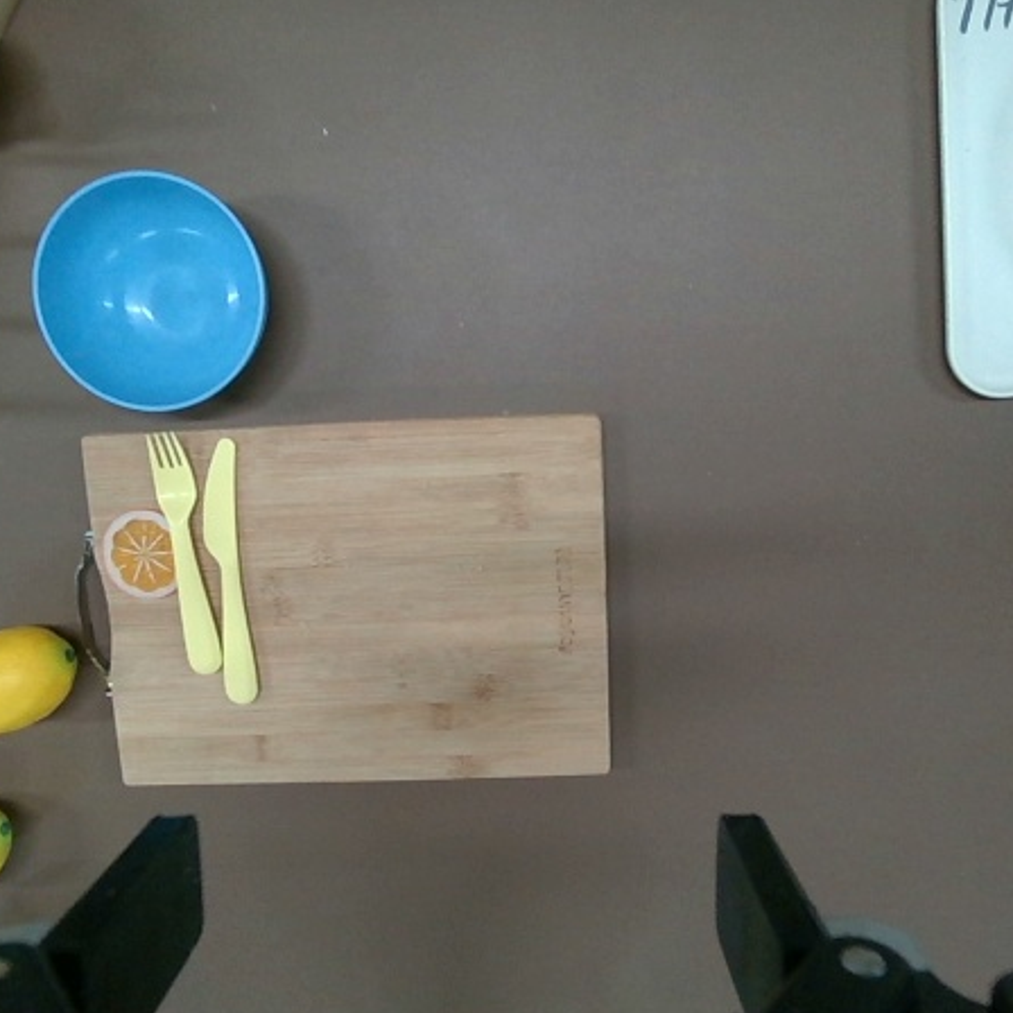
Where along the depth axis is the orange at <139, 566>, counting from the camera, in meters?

0.559

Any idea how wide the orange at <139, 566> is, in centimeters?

4.6

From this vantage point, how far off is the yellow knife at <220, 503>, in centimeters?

55.3

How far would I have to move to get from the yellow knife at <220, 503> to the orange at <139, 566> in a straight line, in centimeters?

6.8

